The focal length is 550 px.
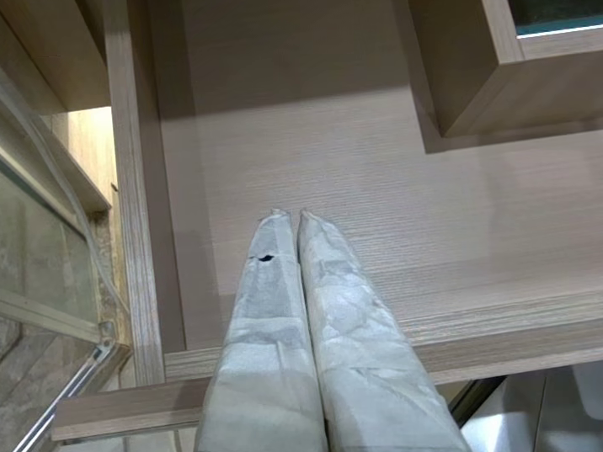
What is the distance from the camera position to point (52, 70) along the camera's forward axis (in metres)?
0.453

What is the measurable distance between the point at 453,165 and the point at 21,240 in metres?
0.369

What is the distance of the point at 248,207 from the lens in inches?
17.70

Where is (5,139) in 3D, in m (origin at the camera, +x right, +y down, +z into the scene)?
(-0.237, -0.070, 0.418)

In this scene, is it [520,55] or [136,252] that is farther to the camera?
[520,55]

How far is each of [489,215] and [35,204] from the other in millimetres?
398

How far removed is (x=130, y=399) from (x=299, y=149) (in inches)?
11.27

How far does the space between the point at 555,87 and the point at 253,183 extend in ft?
0.778

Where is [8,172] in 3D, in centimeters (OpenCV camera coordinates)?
(-24.0, -4.4, 42.7)

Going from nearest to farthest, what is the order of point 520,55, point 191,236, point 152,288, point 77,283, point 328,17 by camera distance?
1. point 152,288
2. point 520,55
3. point 191,236
4. point 328,17
5. point 77,283

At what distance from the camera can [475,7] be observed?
396mm

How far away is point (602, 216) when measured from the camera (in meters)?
0.475

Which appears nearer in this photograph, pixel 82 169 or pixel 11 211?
pixel 11 211

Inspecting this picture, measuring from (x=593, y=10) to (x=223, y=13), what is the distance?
0.363 m

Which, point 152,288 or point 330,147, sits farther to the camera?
point 330,147

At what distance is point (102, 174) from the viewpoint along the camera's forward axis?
24.14 inches

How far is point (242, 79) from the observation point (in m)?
0.485

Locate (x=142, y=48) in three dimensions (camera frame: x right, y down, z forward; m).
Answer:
(-0.121, -0.134, 0.409)

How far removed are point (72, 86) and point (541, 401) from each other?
0.477m

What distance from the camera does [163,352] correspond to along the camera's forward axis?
29.8 cm

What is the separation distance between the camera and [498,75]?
389 millimetres

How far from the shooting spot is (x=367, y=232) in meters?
0.453

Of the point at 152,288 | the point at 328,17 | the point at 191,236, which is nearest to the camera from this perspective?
the point at 152,288
